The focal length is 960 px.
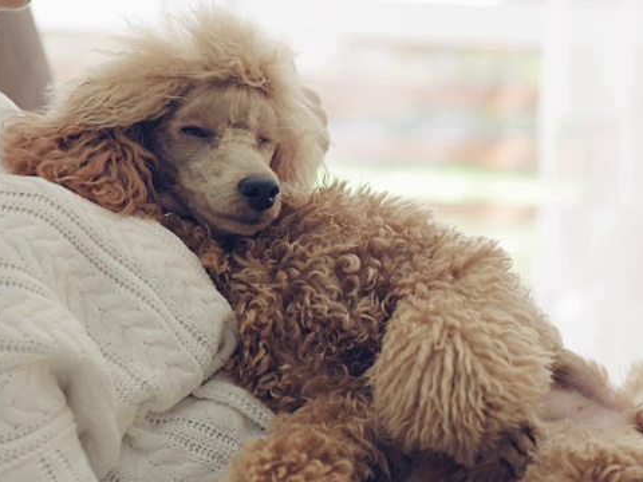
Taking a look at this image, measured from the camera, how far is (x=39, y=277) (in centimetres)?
78

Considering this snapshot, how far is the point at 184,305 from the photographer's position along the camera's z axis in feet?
2.74

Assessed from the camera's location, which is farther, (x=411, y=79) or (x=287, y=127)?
(x=411, y=79)

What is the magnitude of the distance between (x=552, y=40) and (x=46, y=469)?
6.67 feet

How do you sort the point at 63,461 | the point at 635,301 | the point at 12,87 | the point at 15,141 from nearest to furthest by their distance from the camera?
the point at 63,461 < the point at 15,141 < the point at 12,87 < the point at 635,301

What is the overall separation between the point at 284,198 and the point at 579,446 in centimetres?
35

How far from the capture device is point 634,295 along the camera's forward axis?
2.41m

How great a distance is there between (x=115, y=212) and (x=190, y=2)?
0.32 metres

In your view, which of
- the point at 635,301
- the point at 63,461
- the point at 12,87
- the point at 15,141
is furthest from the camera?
the point at 635,301

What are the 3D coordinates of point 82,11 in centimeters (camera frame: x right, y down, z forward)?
(-60, -57, 239)

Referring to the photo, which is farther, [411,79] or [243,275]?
[411,79]

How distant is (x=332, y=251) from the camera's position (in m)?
0.85

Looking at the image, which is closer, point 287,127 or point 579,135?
point 287,127

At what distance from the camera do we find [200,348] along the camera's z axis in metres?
0.83

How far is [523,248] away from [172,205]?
73.8 inches

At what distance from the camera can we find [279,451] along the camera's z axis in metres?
0.76

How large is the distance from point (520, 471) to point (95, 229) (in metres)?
0.40

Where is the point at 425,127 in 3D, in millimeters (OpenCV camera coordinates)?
(291, -318, 2717)

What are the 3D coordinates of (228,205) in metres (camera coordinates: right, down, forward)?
(-0.08, -0.03, 0.87)

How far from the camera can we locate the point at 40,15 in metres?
2.42

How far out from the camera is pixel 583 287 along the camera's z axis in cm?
244

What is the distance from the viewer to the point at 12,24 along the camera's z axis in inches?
51.3

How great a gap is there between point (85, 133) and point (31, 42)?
19.6 inches
